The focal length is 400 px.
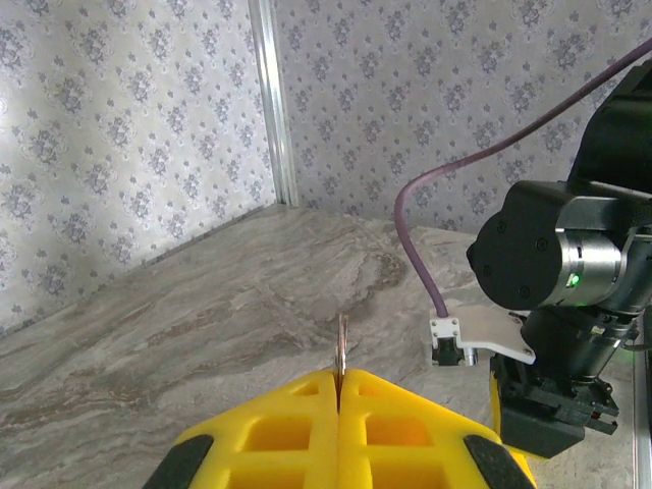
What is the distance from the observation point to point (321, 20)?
2.649ft

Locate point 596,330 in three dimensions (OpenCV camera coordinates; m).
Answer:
(0.164, 0.053, 0.244)

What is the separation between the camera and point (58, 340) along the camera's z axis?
528mm

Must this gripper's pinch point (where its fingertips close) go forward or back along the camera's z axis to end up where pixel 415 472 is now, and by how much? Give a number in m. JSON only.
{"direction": "back", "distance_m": 0.034}

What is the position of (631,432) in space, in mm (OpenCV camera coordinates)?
(258, 161, 340)

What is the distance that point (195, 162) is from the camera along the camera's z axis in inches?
31.52

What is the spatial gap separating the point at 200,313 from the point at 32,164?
1.069ft

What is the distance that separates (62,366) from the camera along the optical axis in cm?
47.9

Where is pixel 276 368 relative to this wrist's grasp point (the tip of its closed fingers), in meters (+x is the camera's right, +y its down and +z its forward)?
(-0.062, 0.103, 0.354)

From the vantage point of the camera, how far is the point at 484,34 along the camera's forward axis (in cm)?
66.0

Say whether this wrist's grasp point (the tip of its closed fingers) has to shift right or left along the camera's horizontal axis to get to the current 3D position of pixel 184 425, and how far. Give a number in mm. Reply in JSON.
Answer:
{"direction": "left", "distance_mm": 143}

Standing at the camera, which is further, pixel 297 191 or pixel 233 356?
pixel 297 191

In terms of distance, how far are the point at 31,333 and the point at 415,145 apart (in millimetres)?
716

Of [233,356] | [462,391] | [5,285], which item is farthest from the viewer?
[5,285]

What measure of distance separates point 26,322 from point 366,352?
20.36 inches

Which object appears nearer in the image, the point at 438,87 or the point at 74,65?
the point at 74,65

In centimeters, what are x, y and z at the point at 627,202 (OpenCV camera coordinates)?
(15.8, -2.3, 21.2)

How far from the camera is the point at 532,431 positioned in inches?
10.46

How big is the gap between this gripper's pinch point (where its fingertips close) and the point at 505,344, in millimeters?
213

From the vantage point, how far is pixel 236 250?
2.422 ft

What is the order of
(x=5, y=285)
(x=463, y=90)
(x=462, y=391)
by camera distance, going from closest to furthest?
(x=462, y=391)
(x=5, y=285)
(x=463, y=90)

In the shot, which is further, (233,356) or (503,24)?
(503,24)

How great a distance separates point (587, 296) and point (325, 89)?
762mm

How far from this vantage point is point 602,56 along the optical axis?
0.59m

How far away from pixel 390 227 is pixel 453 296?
258mm

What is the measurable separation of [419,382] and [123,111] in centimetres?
62.8

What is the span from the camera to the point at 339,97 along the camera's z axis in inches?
33.58
